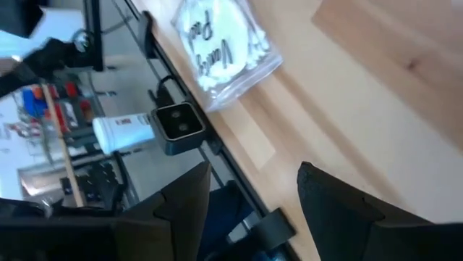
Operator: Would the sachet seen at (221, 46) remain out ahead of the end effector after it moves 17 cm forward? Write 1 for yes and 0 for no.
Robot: 0
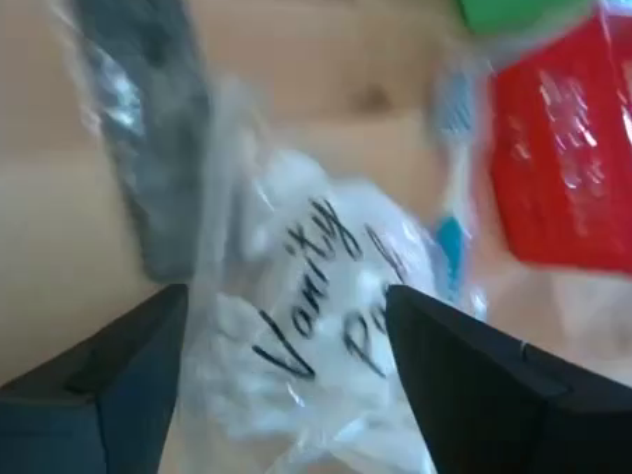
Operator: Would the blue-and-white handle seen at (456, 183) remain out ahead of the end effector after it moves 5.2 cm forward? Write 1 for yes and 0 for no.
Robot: 1
